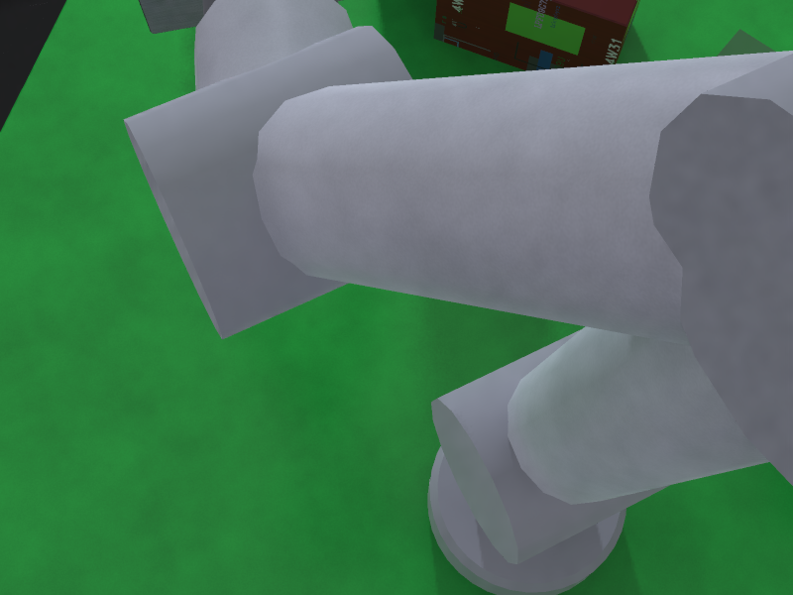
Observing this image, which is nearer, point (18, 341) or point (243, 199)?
point (243, 199)

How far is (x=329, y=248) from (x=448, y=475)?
0.30 metres

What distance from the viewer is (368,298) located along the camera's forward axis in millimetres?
672

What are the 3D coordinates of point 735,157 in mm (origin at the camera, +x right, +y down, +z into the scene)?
(54, -23, 177)

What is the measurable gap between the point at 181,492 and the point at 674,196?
1.552ft

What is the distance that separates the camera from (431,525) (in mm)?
609

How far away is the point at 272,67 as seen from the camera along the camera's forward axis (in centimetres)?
36.4

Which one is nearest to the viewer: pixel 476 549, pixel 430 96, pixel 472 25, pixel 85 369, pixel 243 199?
pixel 430 96

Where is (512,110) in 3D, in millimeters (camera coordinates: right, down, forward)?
(27, -43, 256)

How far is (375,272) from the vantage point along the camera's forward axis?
31.0cm

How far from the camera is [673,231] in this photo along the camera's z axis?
0.21m

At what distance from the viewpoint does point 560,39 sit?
0.69 meters

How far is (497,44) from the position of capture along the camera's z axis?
2.379 feet

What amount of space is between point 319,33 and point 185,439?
316mm

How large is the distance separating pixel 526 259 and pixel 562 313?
0.02 meters

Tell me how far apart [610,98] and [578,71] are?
27 mm

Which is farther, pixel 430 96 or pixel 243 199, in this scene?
pixel 243 199

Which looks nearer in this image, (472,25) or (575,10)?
(575,10)

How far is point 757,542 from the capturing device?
0.62 metres

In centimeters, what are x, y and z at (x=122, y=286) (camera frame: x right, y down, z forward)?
(-16.7, -0.7, 67.2)

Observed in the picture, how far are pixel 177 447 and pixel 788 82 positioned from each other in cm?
51.6

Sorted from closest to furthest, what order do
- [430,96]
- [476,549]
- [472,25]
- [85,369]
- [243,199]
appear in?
[430,96] → [243,199] → [476,549] → [85,369] → [472,25]

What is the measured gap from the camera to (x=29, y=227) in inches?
27.01
